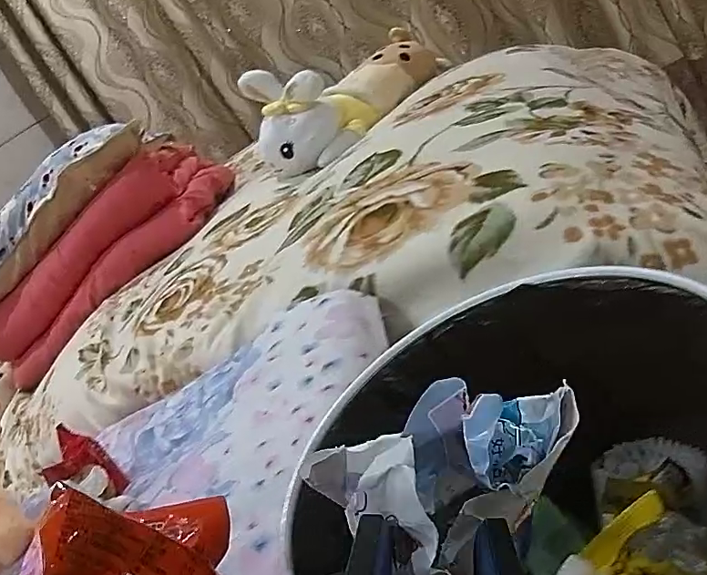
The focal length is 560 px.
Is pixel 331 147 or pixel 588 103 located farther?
pixel 331 147

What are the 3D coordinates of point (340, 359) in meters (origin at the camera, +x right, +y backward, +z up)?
(-0.009, -0.394, -0.050)

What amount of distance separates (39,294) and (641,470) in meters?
1.10

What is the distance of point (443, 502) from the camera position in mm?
107

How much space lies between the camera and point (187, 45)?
5.251ft

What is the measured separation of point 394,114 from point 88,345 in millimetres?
595

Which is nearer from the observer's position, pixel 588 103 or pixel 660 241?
pixel 660 241

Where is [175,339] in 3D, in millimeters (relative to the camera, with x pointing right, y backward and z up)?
(-218, -661, -57)

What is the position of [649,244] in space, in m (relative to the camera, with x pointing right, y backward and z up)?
(0.214, -0.372, 0.038)

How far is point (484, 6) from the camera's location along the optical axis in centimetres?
135.7

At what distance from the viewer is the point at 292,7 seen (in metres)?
1.50

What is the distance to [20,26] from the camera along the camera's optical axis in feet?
5.43

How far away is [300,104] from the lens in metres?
0.84

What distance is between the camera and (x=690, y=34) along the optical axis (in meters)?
1.16

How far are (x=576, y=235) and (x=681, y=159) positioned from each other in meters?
0.24

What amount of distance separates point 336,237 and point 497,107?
25.8cm

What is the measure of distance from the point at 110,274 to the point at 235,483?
774 mm

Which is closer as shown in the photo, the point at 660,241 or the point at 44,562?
the point at 44,562

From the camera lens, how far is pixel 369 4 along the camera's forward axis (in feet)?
4.65

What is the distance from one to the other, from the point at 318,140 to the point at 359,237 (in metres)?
0.39

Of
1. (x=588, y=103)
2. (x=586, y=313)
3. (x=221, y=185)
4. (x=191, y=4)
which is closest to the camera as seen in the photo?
(x=586, y=313)

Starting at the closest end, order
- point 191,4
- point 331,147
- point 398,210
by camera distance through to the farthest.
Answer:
point 398,210 → point 331,147 → point 191,4

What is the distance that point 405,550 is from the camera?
0.333 feet
